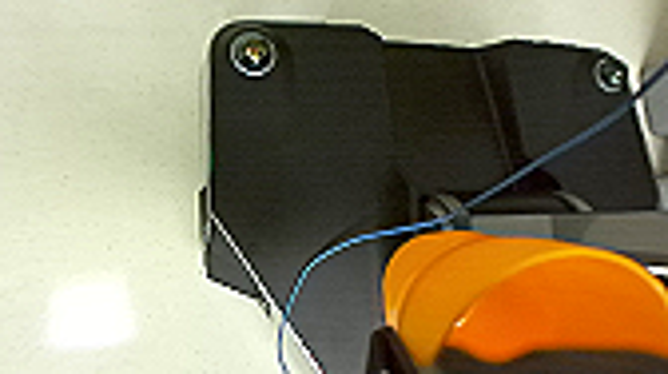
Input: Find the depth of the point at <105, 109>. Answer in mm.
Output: From the viewpoint of this photo, the point at <105, 109> is 577 millimetres away.
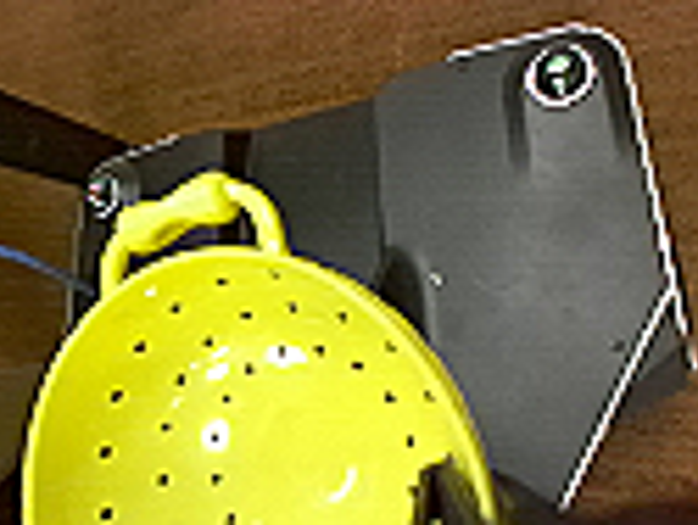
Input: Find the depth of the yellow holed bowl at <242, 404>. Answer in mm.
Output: From the viewpoint of this photo, the yellow holed bowl at <242, 404> is 160 millimetres away.
